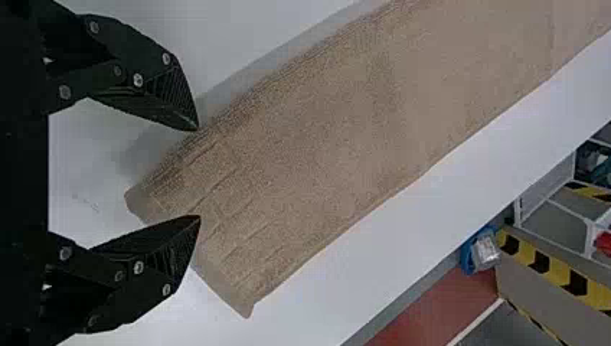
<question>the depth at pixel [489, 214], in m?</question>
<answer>Roughly 0.428 meters.</answer>
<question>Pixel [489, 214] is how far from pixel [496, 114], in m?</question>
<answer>Roughly 0.161 meters.</answer>
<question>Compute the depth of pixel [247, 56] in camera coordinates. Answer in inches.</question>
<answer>Roughly 8.5 inches.</answer>
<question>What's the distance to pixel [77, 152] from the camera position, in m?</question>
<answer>Roughly 0.194 meters.</answer>
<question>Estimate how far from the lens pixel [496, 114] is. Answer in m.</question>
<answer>Roughly 0.332 meters.</answer>
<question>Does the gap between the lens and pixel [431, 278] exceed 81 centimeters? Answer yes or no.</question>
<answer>Yes.</answer>
